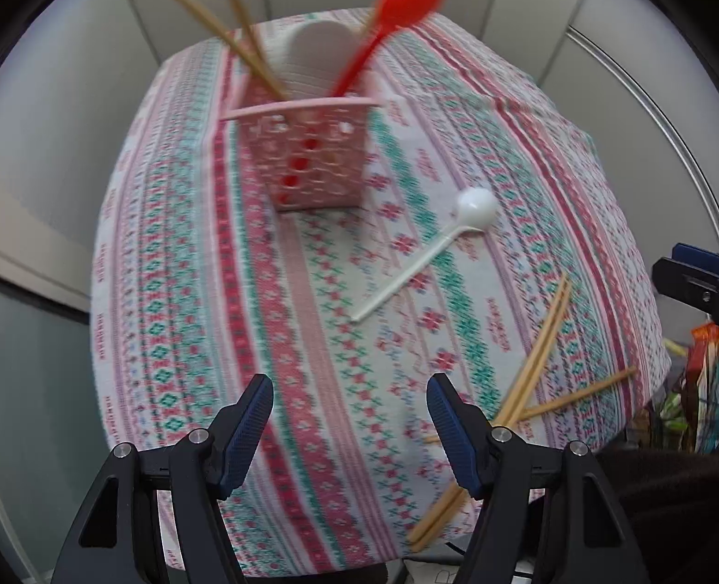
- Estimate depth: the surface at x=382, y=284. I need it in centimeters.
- Approximately 18.9 cm.
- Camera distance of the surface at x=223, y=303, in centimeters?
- Looks like 18.2 cm.
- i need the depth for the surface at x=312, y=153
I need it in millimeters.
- Maybe 147 mm.
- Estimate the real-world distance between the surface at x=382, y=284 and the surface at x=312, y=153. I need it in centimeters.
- ~9.4 cm
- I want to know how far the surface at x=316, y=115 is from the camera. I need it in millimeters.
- I'd say 117 mm.
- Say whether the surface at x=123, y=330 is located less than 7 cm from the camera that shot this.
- nope
